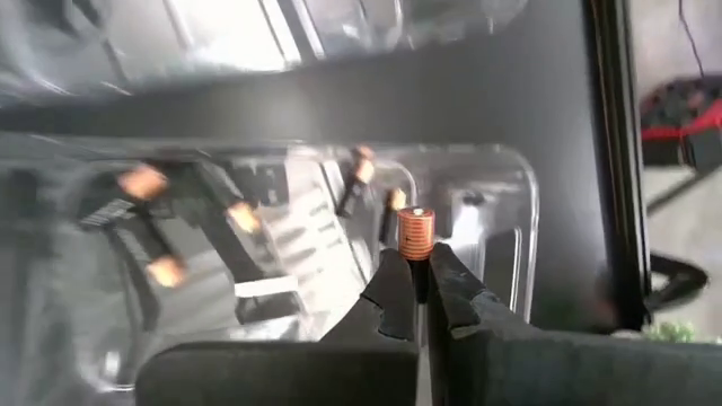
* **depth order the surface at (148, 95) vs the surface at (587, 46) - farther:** surface at (587, 46)
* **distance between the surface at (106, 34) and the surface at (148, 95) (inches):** 1.4
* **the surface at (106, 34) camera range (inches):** 7.8
